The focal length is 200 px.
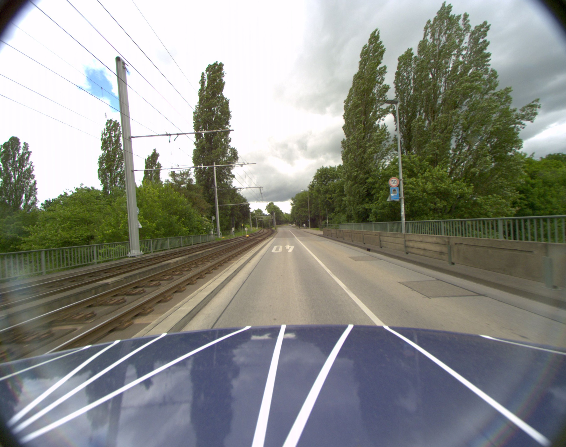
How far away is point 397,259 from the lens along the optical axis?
26.1 feet

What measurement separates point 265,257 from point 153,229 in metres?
11.2

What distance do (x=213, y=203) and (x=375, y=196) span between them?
84.1 ft

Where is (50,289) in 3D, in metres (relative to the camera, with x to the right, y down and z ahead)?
(-7.44, 2.03, 6.32)

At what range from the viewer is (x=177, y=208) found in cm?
1851

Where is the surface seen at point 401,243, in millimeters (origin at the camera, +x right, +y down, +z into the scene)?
(4731, 731, 7999)

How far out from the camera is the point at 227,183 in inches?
1408

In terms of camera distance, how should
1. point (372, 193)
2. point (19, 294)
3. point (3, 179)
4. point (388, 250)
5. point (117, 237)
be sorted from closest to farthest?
point (19, 294) → point (388, 250) → point (117, 237) → point (372, 193) → point (3, 179)

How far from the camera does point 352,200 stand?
27.9m

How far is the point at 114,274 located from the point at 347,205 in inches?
1249

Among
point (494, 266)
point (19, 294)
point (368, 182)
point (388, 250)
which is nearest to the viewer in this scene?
point (494, 266)

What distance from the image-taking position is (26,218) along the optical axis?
2979cm

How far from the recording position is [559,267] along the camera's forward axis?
134 inches

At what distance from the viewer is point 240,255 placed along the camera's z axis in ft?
39.5

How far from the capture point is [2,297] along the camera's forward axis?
5803 millimetres

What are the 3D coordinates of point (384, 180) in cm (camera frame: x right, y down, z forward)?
(1201, -544, 2384)

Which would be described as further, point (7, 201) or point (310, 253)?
point (7, 201)

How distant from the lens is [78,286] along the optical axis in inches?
272

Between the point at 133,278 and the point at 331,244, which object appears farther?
the point at 331,244

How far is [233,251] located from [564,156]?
67.4 meters

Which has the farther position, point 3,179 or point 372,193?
point 3,179

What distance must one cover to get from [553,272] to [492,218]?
67.6 feet

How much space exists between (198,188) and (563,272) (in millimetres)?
30429
